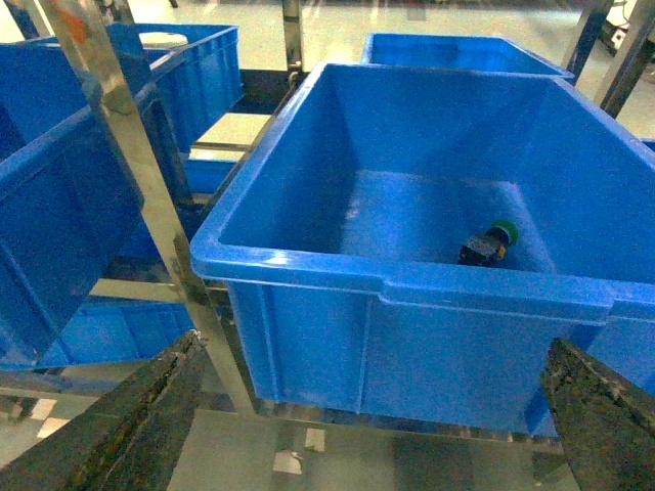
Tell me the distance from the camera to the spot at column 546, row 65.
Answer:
713 millimetres
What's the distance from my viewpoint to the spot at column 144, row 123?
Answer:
322 millimetres
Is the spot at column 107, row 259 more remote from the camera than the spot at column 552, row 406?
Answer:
yes
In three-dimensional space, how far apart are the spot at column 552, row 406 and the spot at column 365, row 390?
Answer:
231 millimetres
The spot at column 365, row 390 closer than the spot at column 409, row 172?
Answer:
yes
